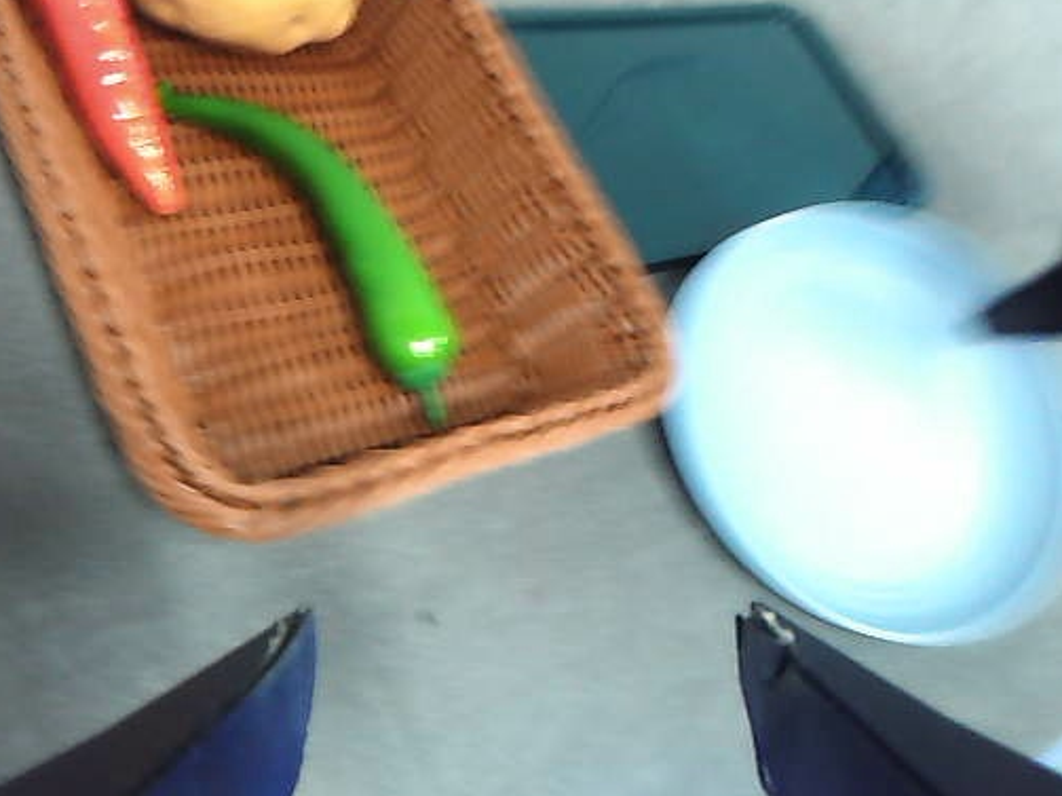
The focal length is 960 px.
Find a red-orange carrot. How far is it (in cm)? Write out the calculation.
Position in the image: (96, 53)
Edges: (64, 84), (143, 42)
Size in pixels = sqrt((143 - 64)^2 + (84 - 42)^2) = 89 px
Actual size ≈ 3.1 cm
Depth = focal length * actual size / size in pixels = 960 * 3.1 / 89 = 33.4 cm
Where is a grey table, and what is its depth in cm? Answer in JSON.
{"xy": [476, 657], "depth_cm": 33.9}
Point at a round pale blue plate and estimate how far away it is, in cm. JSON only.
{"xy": [875, 433], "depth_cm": 45.9}
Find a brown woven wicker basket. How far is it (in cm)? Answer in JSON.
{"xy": [294, 433], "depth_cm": 33.9}
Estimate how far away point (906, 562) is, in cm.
42.8
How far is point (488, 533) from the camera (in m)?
0.362
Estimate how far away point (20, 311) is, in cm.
33.3
